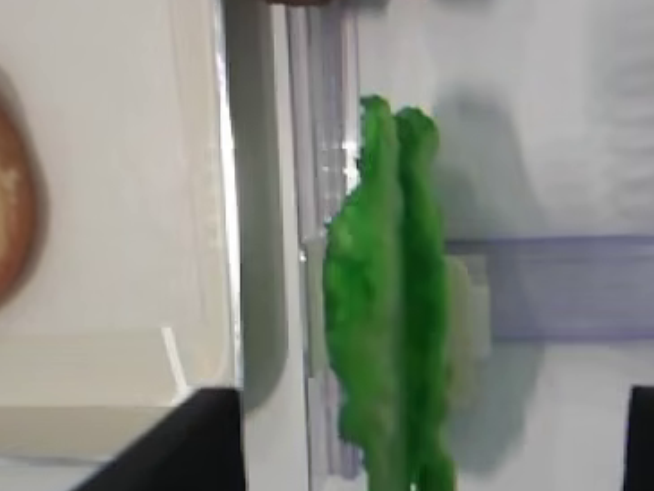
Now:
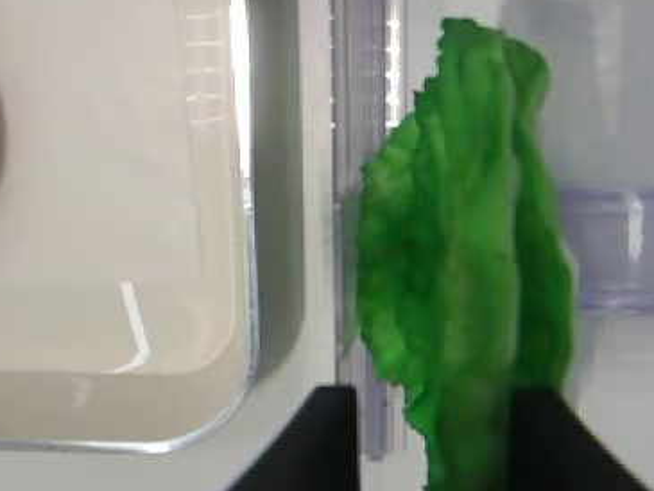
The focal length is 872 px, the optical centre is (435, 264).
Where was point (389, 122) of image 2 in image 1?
[348, 191]
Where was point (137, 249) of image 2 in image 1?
[149, 300]
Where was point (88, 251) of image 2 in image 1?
[111, 303]
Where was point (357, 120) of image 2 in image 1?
[323, 191]
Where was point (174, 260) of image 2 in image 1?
[179, 308]
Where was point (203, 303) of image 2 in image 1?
[203, 344]
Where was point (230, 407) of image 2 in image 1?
hidden
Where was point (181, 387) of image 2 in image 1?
hidden
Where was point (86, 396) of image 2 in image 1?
[107, 423]
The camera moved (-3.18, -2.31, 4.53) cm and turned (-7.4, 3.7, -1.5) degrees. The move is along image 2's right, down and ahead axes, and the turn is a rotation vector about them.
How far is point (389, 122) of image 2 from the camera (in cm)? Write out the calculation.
Same point in image 1: (348, 191)
Lens distortion: small
With the camera's turn undone = (348, 191) rotated by (7.4, -3.7, 1.5) degrees = (292, 71)
Disparity in x = 292 - 389 = -97 px
Pixels from centre = 292 - 435 = -143 px
Depth = (focal length * move right - pixels from centre * move ahead) / disparity = (872 * (-3.18) - (-143) * 4.53) / (-97) = (-2772.96 - (-647.79)) / (-97) = -2125.17 / (-97) = 21.9 cm
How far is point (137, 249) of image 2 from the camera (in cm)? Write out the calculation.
Same point in image 1: (149, 300)
Lens distortion: small
With the camera's turn undone = (149, 300) rotated by (7.4, -3.7, 1.5) degrees = (85, 178)
Disparity in y = 178 - 249 = -71 px
Pixels from centre = 178 - 264 = -86 px
Depth = (focal length * move down - pixels from centre * move ahead) / disparity = (872 * (-2.31) - (-86) * 4.53) / (-71) = (-2014.32 - (-389.58)) / (-71) = -1624.74 / (-71) = 22.9 cm
